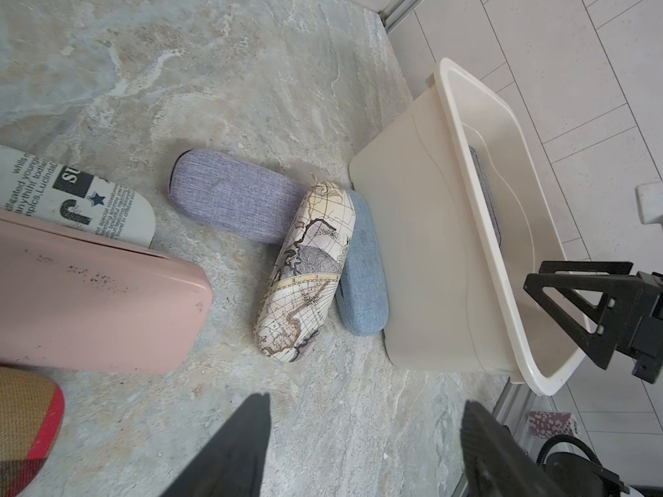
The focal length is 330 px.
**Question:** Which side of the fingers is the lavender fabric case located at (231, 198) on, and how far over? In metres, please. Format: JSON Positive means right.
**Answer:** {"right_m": -0.117}

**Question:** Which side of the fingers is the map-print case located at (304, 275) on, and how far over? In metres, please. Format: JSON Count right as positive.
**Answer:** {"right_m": -0.057}

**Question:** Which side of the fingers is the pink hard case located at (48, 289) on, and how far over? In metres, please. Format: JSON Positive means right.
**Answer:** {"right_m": -0.168}

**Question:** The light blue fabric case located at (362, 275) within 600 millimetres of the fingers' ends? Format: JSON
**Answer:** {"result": true}

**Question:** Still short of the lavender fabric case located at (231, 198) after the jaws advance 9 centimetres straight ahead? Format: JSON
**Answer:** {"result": true}

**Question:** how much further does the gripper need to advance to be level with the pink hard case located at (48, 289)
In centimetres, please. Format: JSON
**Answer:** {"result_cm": 7.6}

